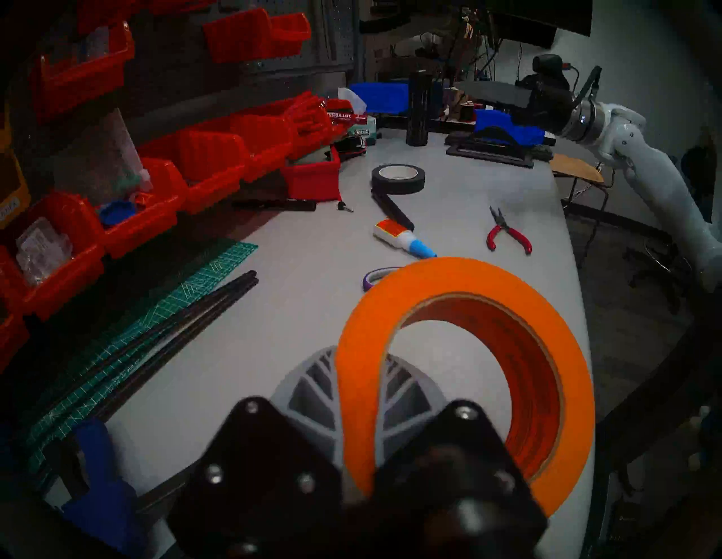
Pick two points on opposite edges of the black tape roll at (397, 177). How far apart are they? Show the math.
Real size ≈ 10.6 cm
Edge pixels: (371, 179), (424, 179)
Apparent size = 424 − 371 = 53 px
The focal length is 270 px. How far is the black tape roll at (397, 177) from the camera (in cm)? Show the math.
Depth = focal length × real size / apparent size = 270 × 10.6 / 53 = 54.0 cm
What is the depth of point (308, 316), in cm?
30.1
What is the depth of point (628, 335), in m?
1.334
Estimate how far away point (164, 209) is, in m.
0.271
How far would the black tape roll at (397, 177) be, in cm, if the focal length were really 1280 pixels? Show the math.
Depth = focal length × real size / apparent size = 1280 × 10.6 / 53 = 256.0 cm
